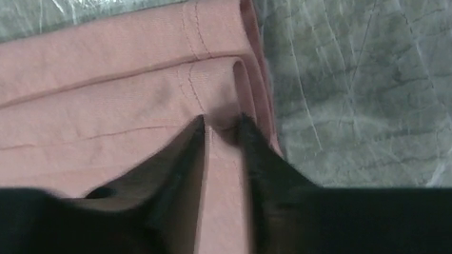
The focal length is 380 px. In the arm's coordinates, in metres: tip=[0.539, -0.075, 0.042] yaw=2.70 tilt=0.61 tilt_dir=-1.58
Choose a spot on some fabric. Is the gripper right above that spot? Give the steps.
Fabric: pixel (58, 110)
Where the gripper would land: (228, 116)
Offset right in the picture: about -0.089 m
Offset up in the picture: about -0.009 m
Picture right, in the arm's axes = (cos(yaw), sin(yaw)) = (cos(2.70), sin(2.70)) = (-0.904, 0.427)
Picture up, in the arm's axes = (-sin(yaw), cos(yaw)) = (-0.427, -0.904)
Move = offset right * picture right + offset up * picture up = -0.089 * (-0.904, 0.427) + (-0.009) * (-0.427, -0.904) = (0.084, -0.030) m
Target = tip + move = (0.539, -0.075) + (0.084, -0.030) = (0.623, -0.105) m
Distance to move = sqrt(0.084^2 + (-0.030)^2) = 0.089 m
Lined up (within 0.02 m)? 0.089 >= 0.02, so no
